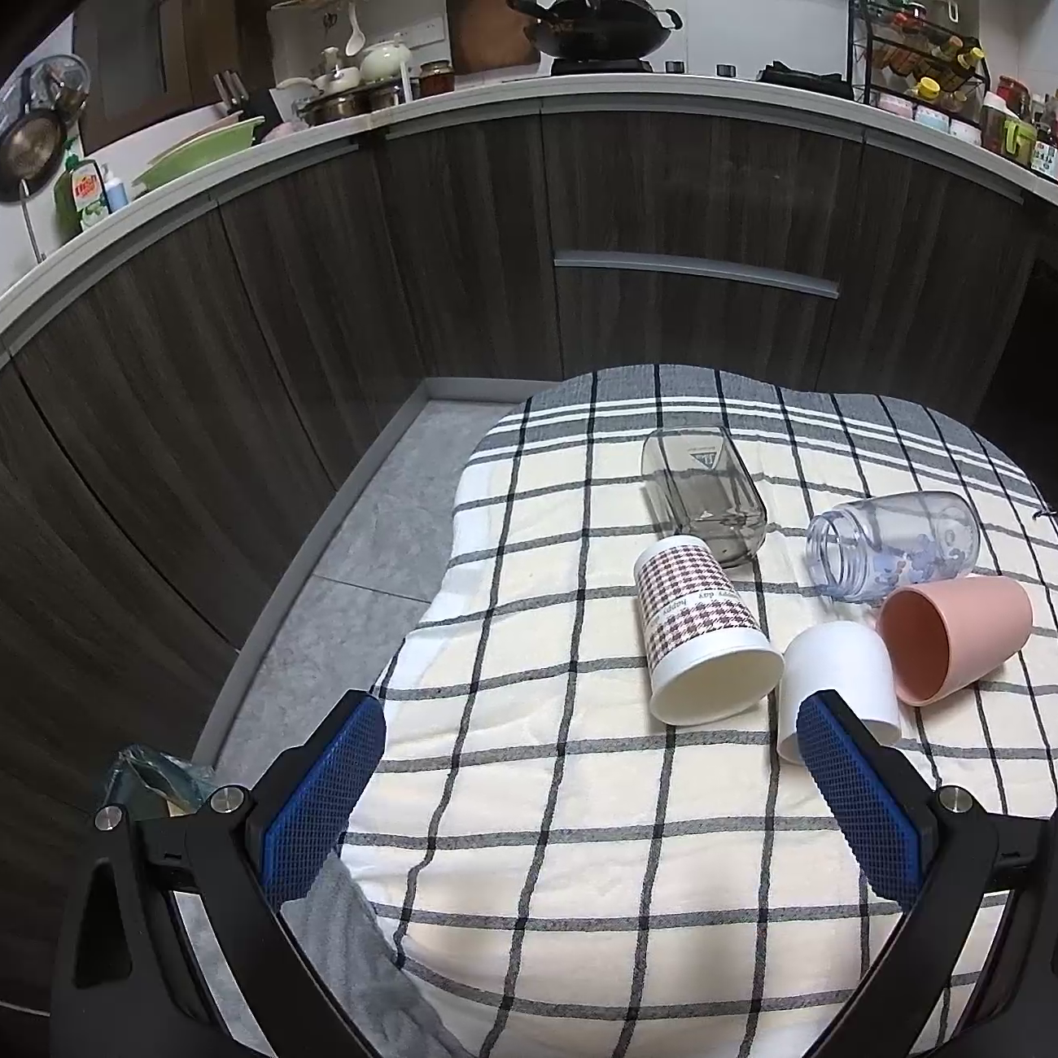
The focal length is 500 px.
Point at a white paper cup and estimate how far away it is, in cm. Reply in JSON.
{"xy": [711, 662], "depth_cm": 22.5}
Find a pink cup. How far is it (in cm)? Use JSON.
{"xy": [955, 626], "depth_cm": 21.9}
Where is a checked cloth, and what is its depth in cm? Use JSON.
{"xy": [585, 876], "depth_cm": 21.7}
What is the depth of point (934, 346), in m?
0.816
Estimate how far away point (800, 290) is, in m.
0.833
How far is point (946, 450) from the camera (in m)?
0.410
